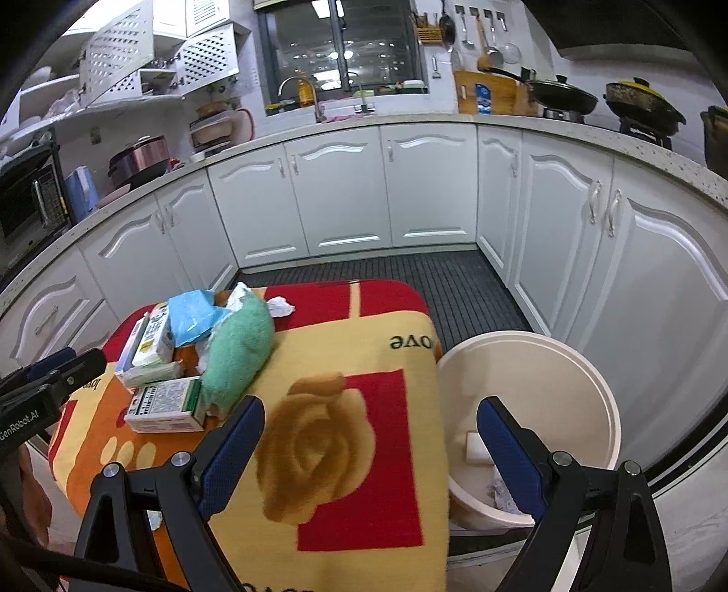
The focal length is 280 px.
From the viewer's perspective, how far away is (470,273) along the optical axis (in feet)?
4.22

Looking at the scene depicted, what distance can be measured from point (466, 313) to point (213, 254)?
4.142ft

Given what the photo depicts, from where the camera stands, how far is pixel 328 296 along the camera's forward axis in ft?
1.20

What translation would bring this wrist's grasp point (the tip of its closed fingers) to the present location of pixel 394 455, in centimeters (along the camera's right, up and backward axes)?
(2.0, -6.4, -6.8)

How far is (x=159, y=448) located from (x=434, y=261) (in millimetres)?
1404

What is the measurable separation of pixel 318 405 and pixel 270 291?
22.7 centimetres

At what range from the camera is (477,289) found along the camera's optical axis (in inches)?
46.63

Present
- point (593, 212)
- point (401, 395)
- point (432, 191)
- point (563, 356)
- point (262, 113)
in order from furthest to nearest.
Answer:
point (262, 113) → point (432, 191) → point (593, 212) → point (563, 356) → point (401, 395)

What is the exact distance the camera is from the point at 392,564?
0.13 metres

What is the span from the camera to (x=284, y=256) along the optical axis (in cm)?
151.0

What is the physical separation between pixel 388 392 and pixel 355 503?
0.10m

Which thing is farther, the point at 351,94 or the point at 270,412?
the point at 351,94

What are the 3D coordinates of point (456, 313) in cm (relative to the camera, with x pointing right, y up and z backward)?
(35.6, 3.8, -108.9)

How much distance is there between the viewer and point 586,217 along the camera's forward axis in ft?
1.59

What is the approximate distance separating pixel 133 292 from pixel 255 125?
55.32 inches

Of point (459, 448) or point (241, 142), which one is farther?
point (241, 142)

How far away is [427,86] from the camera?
1.28 metres

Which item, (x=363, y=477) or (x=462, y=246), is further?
(x=462, y=246)

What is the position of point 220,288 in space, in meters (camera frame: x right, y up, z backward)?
(-0.780, 0.185, -1.346)

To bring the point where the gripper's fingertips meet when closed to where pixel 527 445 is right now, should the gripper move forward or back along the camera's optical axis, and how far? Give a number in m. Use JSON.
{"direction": "back", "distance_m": 0.055}

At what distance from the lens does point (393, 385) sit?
0.813 ft

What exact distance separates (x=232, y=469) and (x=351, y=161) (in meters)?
1.36

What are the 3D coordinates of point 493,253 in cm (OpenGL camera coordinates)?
(58.9, 32.5, -119.1)

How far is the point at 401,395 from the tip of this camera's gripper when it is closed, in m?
0.12

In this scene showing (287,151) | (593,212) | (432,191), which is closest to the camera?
(593,212)

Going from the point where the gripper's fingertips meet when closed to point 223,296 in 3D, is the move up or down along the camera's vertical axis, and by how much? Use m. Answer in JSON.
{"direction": "up", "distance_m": 0.079}

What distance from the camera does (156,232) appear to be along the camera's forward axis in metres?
0.84
